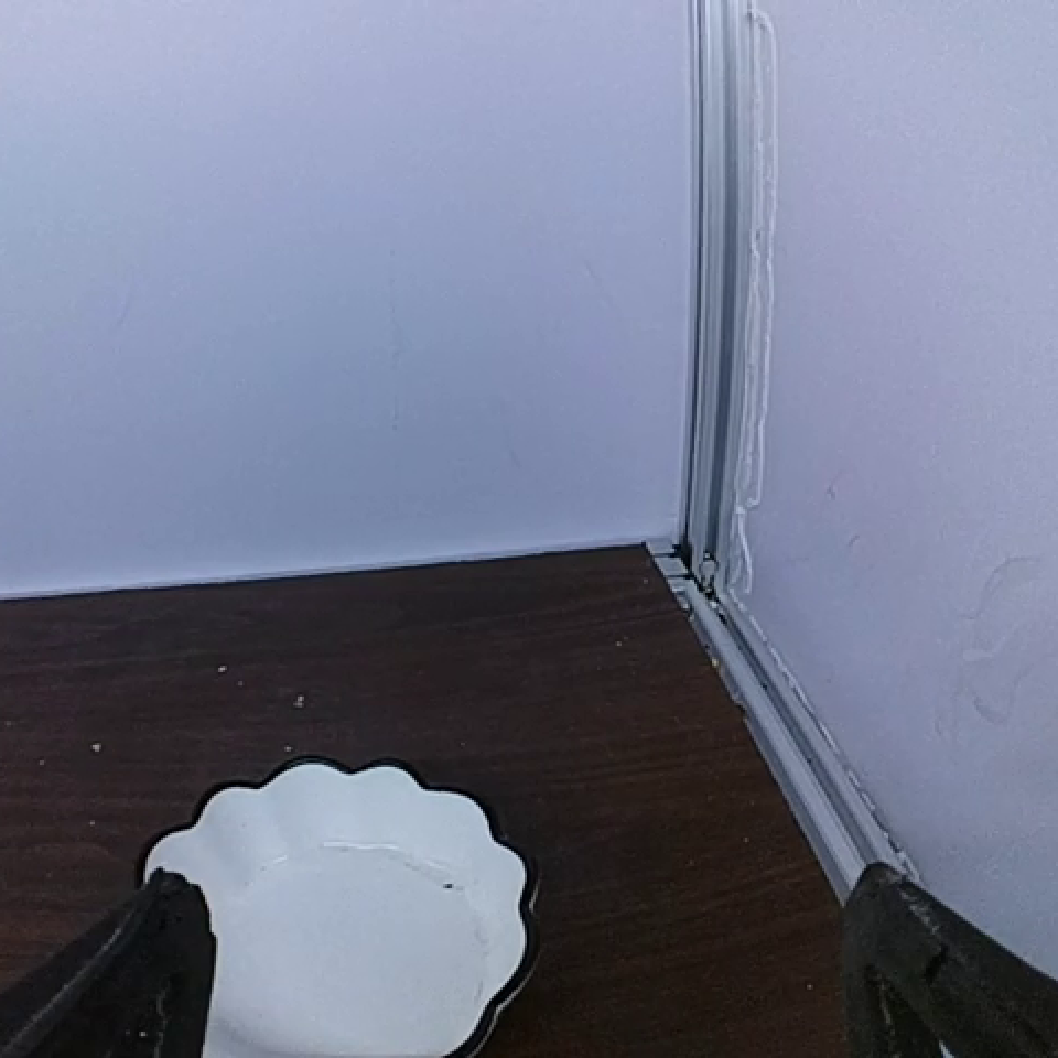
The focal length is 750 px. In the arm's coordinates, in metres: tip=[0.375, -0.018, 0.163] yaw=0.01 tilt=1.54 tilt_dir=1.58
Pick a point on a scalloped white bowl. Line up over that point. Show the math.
Scalloped white bowl: at (347, 918)
Spot straight below the gripper: below the picture
Offset right in the picture ~ -0.070 m
Offset up in the picture ~ 0.101 m
Picture right, in the arm's axes = (cos(yaw), sin(yaw)) = (cos(0.01), sin(0.01)) = (1.000, 0.010)
Picture up, in the arm's axes = (-sin(yaw), cos(yaw)) = (-0.010, 1.000)
Move = offset right * picture right + offset up * picture up = -0.070 * (1.000, 0.010) + 0.101 * (-0.010, 1.000) = (-0.071, 0.100) m
New position = tip + move = (0.375, -0.018) + (-0.071, 0.100) = (0.304, 0.082) m
Length of the move = sqrt((-0.071)**2 + 0.100**2) = 0.123 m
Lined up to begin with (within 0.02 m)? 0.123 >= 0.02, so no
